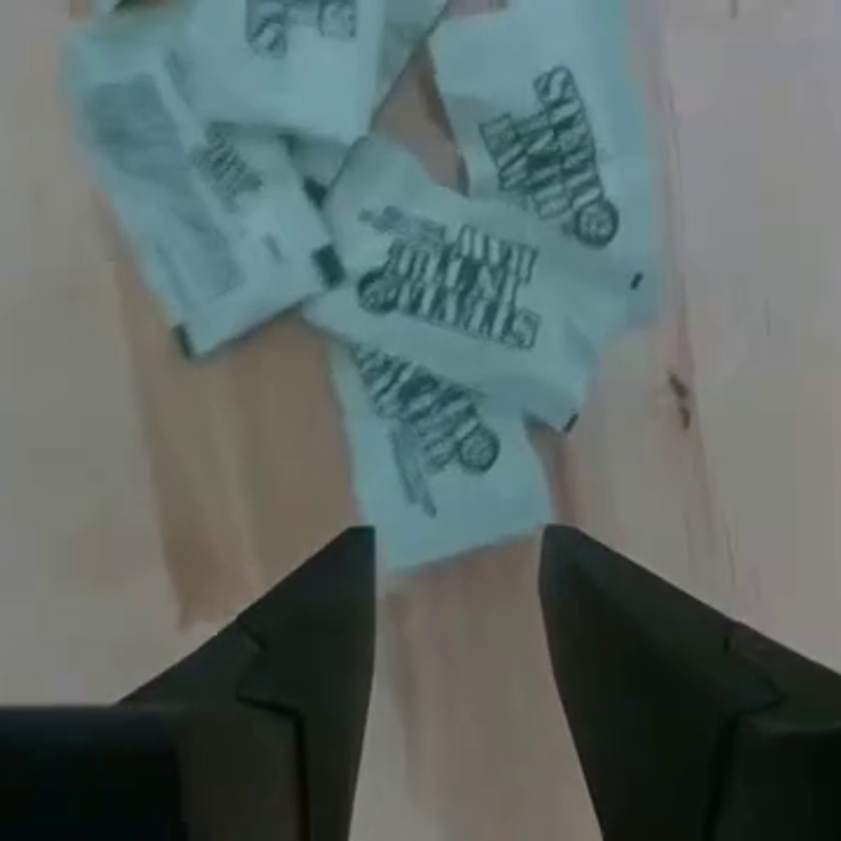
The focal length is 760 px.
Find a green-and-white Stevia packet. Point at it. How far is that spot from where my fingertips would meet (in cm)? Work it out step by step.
Where the fingertips would meet: pixel (459, 553), depth ~ 10.9 cm
Green-and-white Stevia packet: pixel (449, 477), depth ~ 14.5 cm
Forward = object depth - fingertip depth = 14.5 - 10.9 = 3.6 cm
Right of the fingertips ~ 0.2 cm
Down from the fingertips ~ -0.8 cm
Total distance = sqrt(forward**2 + right**2 + down**2) = sqrt(3.6**2 + 0.2**2 + (-0.8)**2) = 3.7 cm
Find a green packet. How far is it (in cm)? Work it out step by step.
Pixel: (475, 295)
Opposite edges: (324, 218), (594, 362)
Apparent span = sqrt((594 - 324)**2 + (362 - 218)**2) = 306 px
Physical span ~ 5.8 cm
Distance from the camera = focal length * physical span / apparent span = 760 * 5.8 / 306 = 14.4 cm
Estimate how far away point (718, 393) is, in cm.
14.7
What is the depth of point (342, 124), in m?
0.135
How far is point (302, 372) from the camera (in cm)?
14.3
